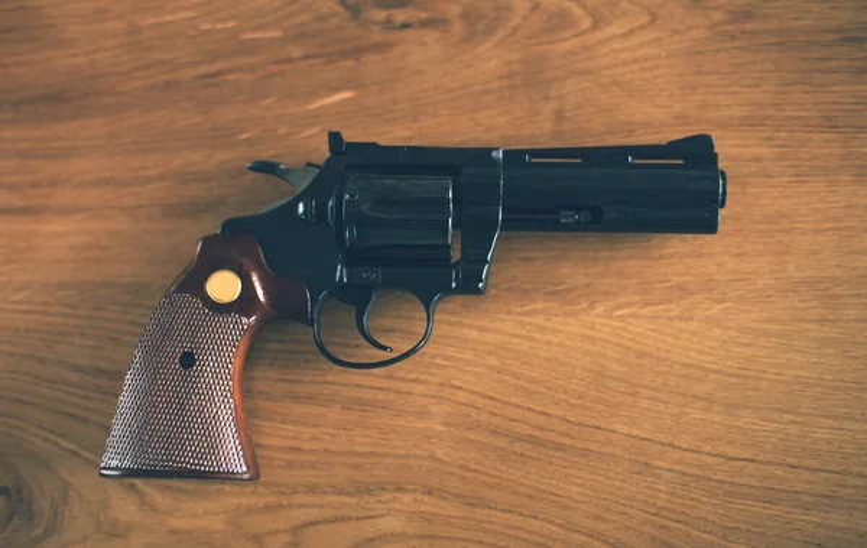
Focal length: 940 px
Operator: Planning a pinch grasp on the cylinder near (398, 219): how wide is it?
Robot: about 3 centimeters
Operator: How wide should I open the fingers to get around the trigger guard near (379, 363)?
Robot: about 4 centimeters
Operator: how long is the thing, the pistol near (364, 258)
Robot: about 23 centimeters
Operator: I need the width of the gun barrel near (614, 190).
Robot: about 3 centimeters
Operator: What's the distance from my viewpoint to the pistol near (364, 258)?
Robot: about 35 centimeters
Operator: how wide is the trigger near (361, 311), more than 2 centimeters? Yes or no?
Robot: no
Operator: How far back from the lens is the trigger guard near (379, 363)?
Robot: about 36 centimeters
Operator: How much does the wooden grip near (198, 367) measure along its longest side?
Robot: about 9 centimeters
